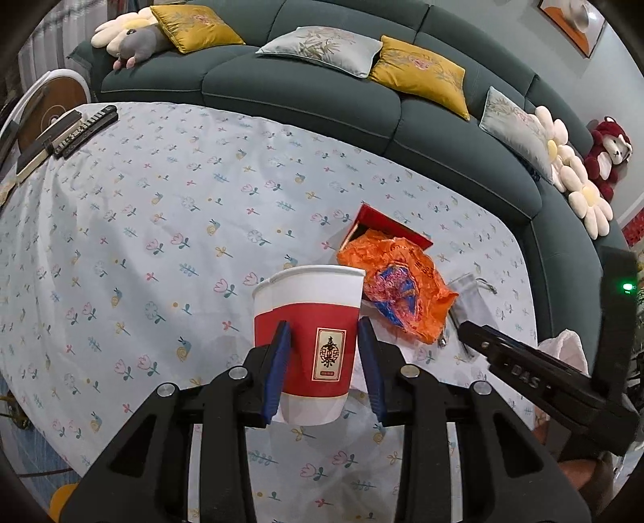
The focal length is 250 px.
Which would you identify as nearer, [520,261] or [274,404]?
[274,404]

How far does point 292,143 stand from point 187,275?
26.3 centimetres

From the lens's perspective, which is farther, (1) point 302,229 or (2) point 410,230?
(1) point 302,229

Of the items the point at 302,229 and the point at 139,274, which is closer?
the point at 139,274

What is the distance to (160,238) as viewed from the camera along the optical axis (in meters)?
0.23

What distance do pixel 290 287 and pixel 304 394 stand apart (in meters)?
0.06

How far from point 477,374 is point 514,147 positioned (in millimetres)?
1019

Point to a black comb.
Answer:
(87,125)

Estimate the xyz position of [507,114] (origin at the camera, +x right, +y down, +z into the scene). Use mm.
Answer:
(831, -662, 731)

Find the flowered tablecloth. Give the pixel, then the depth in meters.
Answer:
(161, 225), 0.241 meters

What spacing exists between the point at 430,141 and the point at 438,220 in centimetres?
49.9

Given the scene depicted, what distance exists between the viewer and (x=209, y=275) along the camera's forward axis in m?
0.23

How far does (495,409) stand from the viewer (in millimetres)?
54

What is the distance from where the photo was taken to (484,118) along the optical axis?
2.533 ft

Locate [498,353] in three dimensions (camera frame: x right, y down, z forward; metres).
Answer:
(0.104, 0.055, 0.112)

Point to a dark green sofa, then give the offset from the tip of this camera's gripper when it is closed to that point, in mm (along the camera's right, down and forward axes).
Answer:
(306,85), offset (-52, -601, 518)

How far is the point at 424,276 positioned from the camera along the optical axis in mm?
253

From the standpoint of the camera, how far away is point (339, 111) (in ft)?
2.22

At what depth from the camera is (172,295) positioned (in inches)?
8.20

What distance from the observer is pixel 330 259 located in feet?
0.89
